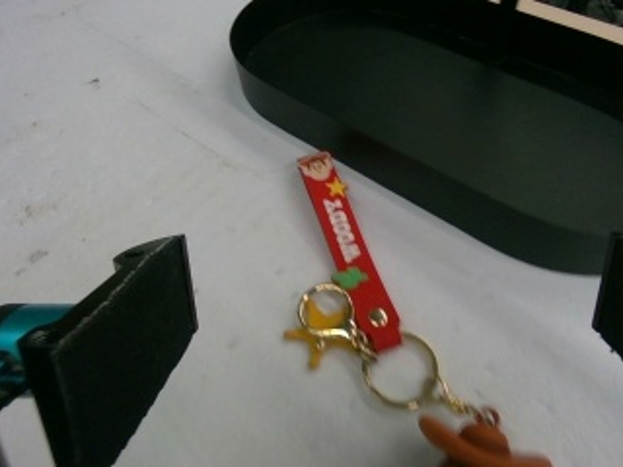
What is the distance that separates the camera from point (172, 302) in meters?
0.087

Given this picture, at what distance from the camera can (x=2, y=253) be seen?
21.6 cm

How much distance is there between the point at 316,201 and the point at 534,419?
12.8 cm

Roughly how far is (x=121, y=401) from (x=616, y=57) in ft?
0.972

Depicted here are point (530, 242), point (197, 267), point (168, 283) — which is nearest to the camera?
point (168, 283)

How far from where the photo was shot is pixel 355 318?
0.172 meters

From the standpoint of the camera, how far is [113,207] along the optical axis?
22.8 centimetres

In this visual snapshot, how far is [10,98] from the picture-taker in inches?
11.61

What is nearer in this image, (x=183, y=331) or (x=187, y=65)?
(x=183, y=331)

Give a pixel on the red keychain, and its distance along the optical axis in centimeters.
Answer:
(351, 259), 18.7 centimeters

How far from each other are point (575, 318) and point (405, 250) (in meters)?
0.077

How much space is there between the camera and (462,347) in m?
0.166

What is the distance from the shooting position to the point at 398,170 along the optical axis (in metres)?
0.203

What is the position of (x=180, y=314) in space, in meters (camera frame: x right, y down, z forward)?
(-0.027, 0.017, 0.089)

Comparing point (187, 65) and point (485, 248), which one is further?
point (187, 65)

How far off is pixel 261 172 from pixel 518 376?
159mm

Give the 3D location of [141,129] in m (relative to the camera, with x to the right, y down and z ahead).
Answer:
(-0.102, -0.063, 0.265)

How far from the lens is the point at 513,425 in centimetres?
14.7
